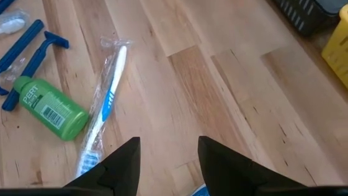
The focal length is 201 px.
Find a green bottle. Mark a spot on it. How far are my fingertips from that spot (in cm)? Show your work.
Where the fingertips would meet: at (172, 142), depth ≈ 10.9 cm
Green bottle: at (49, 109), depth ≈ 21.0 cm
Ahead = object depth - fingertip depth = 21.0 - 10.9 = 10.1 cm
Right of the fingertips ≈ -12.0 cm
Down from the fingertips ≈ -1.8 cm
Total distance = √(ahead² + right² + down²) = √(10.1² + (-12.0)² + (-1.8)²) = 15.8 cm
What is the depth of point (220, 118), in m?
0.204
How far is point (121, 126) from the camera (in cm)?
21.8
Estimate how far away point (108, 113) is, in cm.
21.8
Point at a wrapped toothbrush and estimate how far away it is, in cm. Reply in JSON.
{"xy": [103, 109], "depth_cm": 21.6}
